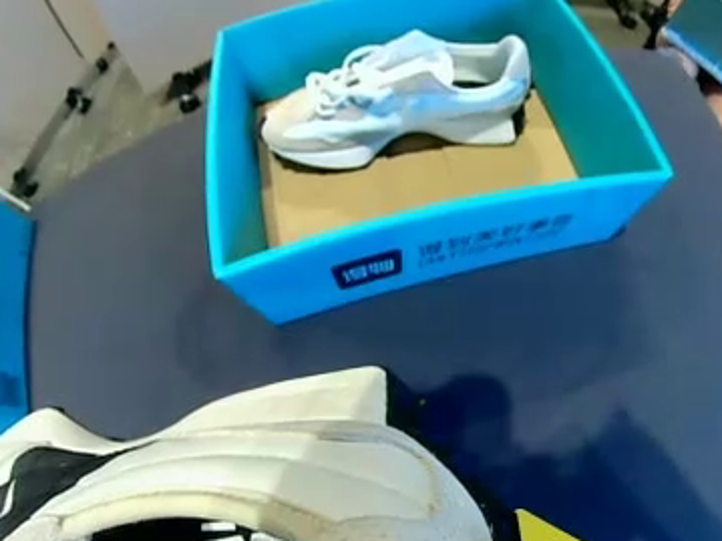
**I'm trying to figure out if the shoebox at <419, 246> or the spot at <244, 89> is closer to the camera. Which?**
The shoebox at <419, 246>

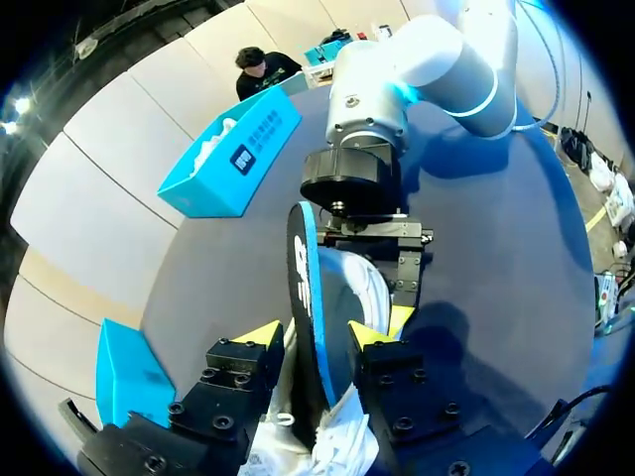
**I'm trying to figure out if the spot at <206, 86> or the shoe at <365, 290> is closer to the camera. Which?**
The shoe at <365, 290>

